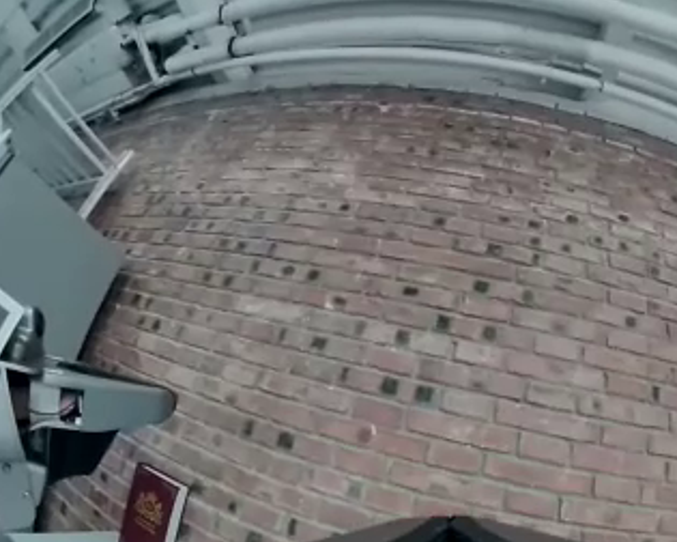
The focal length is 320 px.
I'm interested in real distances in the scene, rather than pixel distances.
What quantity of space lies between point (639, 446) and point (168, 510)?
1063mm

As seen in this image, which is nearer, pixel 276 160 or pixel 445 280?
pixel 445 280

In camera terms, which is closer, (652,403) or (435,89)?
(652,403)

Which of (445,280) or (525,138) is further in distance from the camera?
(525,138)

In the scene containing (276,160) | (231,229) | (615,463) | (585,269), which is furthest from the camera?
(276,160)

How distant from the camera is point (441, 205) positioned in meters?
0.903

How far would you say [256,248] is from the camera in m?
1.013

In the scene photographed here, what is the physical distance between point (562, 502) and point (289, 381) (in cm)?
65.2

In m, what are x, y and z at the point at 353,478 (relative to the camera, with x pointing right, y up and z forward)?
(0.008, -0.412, 0.577)

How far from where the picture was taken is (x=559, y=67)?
971mm

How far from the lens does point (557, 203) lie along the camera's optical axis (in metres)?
0.802

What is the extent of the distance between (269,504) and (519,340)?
66.0 centimetres

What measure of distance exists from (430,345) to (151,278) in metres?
0.944

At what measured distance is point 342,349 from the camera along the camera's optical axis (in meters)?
0.745

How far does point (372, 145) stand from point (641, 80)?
0.987 meters

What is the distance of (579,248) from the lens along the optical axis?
702 millimetres

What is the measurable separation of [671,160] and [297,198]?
4.333 ft

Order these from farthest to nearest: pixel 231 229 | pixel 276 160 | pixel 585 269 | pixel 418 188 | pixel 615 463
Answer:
pixel 276 160 > pixel 231 229 > pixel 418 188 > pixel 585 269 > pixel 615 463

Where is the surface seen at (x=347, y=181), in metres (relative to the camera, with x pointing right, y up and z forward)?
(0.021, 0.279, 1.064)

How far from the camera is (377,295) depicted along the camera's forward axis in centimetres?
79.6

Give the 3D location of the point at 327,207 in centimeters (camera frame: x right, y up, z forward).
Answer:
(-3.4, 18.8, 102.0)

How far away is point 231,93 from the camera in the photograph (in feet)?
5.850

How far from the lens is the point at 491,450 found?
1.691ft
